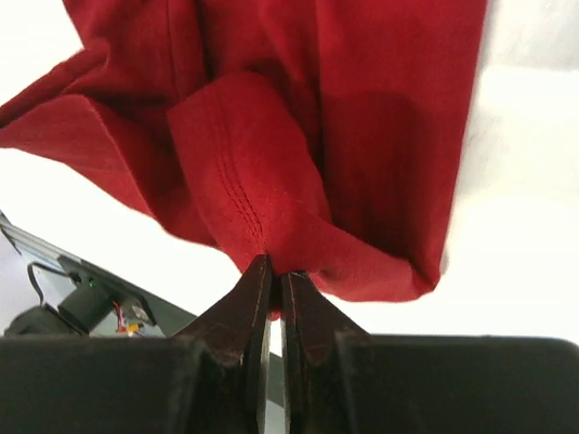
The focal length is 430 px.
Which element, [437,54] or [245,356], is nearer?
[245,356]

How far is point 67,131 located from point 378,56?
6.25 inches

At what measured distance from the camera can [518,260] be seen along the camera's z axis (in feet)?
0.703

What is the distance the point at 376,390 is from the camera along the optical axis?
3.1 cm

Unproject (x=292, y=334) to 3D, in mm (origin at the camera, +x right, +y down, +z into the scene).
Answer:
(1, 23, 83)

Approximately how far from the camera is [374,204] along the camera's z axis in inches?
8.97

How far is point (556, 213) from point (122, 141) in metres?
0.211

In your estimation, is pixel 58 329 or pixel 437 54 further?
pixel 58 329

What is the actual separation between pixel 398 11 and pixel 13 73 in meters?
0.358

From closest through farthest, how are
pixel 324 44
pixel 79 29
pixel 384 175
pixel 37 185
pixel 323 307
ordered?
pixel 323 307 < pixel 324 44 < pixel 384 175 < pixel 79 29 < pixel 37 185

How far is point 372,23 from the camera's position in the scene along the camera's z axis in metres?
0.171

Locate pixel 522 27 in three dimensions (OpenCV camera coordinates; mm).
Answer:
(83, -67, 150)

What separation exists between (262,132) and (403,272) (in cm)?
10.3

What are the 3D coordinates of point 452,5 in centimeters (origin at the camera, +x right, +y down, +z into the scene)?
(5.9, -7.6, 15.3)

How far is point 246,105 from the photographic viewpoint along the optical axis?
20.2cm

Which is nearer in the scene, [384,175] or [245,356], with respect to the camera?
[245,356]

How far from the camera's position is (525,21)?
148 mm

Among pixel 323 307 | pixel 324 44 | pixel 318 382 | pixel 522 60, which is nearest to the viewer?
pixel 318 382

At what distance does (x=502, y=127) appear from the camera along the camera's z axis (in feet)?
0.580

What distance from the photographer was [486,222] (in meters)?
0.210

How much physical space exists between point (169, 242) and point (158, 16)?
0.824 feet

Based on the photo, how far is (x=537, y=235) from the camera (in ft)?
0.655

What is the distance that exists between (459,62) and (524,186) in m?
0.064
